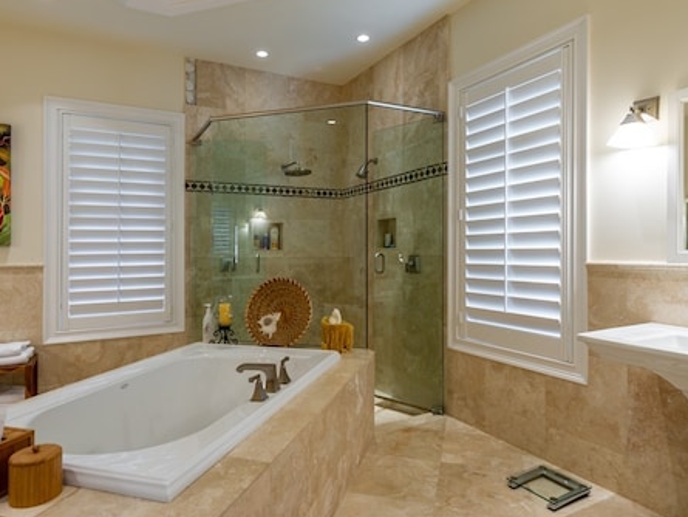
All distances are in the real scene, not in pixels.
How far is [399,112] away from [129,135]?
6.31 feet

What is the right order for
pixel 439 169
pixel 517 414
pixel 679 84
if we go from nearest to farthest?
pixel 679 84
pixel 517 414
pixel 439 169

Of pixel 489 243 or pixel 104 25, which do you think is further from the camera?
pixel 104 25

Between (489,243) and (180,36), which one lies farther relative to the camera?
(180,36)

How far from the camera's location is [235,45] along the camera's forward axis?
3.58 m

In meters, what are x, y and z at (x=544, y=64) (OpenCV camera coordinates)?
(1.03, -1.00, 2.40)

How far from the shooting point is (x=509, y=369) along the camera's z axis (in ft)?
8.71

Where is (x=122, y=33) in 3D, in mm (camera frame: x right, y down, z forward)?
(-1451, -1498, 3421)

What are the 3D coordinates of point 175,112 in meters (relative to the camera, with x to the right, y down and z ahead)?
(-1.23, -1.09, 3.78)

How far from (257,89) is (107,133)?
1.16 metres

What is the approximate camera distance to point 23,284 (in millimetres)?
3361

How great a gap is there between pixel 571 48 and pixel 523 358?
159cm

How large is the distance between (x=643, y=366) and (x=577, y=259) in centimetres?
80

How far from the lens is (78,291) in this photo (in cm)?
351

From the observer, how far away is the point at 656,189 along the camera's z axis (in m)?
1.93

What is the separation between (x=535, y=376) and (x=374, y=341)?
4.22 feet

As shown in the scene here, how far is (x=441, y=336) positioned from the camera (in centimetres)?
318

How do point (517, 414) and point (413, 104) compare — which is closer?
point (517, 414)

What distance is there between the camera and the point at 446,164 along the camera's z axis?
10.3ft

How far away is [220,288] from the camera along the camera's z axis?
369 cm

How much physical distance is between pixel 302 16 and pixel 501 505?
2.96 m

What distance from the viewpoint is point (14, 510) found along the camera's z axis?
4.16 feet

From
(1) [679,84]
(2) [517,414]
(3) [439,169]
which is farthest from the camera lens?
(3) [439,169]
